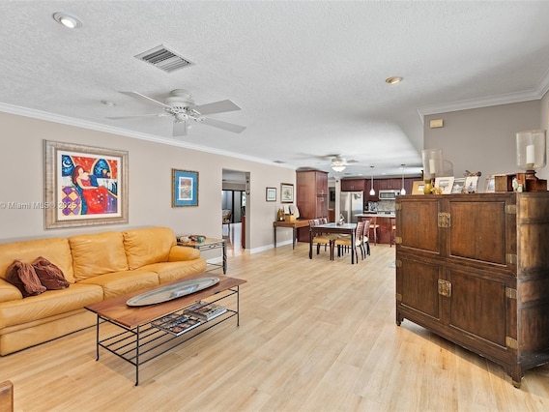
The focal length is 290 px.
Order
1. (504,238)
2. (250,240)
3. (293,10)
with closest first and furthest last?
(293,10) < (504,238) < (250,240)

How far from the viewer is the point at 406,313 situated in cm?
307

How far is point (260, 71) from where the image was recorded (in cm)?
243

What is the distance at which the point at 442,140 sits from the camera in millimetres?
3385

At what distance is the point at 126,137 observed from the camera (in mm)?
4348

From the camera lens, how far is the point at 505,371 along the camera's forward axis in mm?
2284

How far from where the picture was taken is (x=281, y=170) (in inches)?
336

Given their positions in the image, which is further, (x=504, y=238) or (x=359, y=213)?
(x=359, y=213)

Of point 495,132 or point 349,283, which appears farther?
point 349,283

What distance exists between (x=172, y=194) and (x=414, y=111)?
3.91 m

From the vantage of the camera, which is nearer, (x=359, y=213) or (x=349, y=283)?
(x=349, y=283)

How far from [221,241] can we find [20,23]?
12.7ft

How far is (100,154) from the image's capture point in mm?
3984

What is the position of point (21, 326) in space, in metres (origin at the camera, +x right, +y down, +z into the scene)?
(-2.23, 1.06, 2.47)

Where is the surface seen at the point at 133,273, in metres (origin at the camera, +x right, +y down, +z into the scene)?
(-1.78, 0.85, 3.59)

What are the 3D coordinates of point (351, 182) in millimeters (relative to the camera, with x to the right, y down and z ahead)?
(3186, -989, 12295)

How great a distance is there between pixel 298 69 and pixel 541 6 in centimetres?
148

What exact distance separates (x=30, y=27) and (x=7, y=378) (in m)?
2.48

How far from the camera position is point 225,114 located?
364cm

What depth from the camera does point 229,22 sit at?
176 centimetres

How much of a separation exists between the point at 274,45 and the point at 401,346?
277 cm

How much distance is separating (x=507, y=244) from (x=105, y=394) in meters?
3.10

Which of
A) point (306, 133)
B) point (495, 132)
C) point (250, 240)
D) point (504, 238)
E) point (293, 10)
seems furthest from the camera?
point (250, 240)
